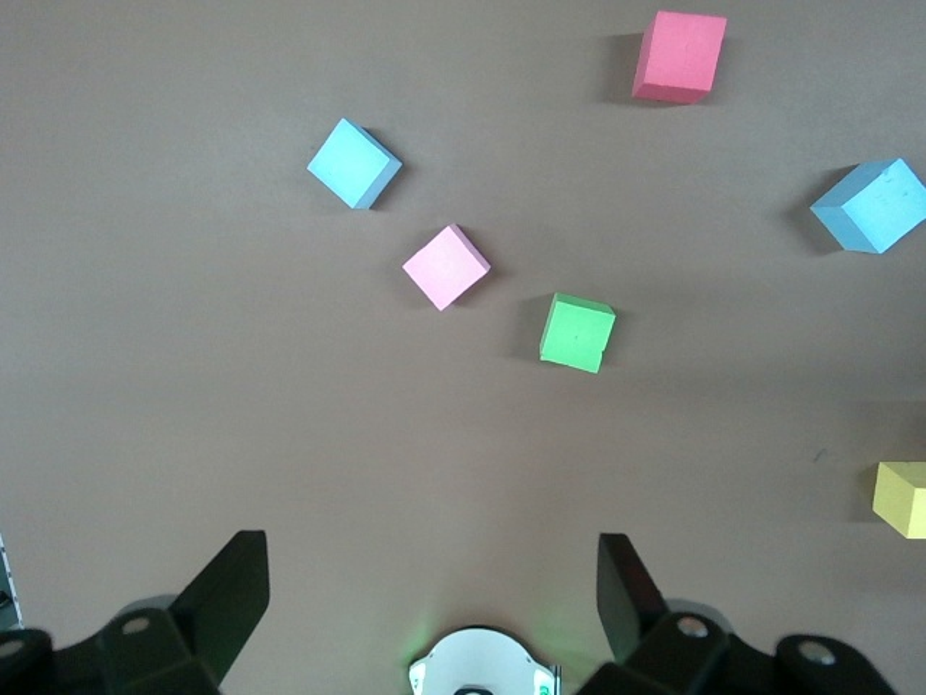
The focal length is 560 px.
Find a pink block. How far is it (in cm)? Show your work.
Position in the image: (680, 51)
Edges: (641, 49), (714, 65)
Apparent size = sqrt((714 - 641)^2 + (65 - 49)^2) = 75 px
Actual size: about 6.6 cm
Depth = focal length * actual size / apparent size = 560 * 6.6 / 75 = 49.3 cm
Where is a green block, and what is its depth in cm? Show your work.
Position in the image: (580, 325)
Edges: (567, 365), (586, 300)
Apparent size = sqrt((586 - 567)^2 + (365 - 300)^2) = 68 px
Actual size: about 6.8 cm
Depth = focal length * actual size / apparent size = 560 * 6.8 / 68 = 56.0 cm
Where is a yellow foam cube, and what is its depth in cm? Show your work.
Position in the image: (902, 481)
Edges: (899, 462), (899, 532)
Apparent size = 532 - 462 = 70 px
Actual size: about 7.4 cm
Depth = focal length * actual size / apparent size = 560 * 7.4 / 70 = 59.2 cm
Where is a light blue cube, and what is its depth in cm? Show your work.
Position in the image: (352, 162)
Edges: (333, 192), (373, 139)
Apparent size = sqrt((373 - 333)^2 + (192 - 139)^2) = 66 px
Actual size: about 6.4 cm
Depth = focal length * actual size / apparent size = 560 * 6.4 / 66 = 54.3 cm
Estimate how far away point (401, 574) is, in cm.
71.5
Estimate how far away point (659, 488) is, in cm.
65.4
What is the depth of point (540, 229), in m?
0.595
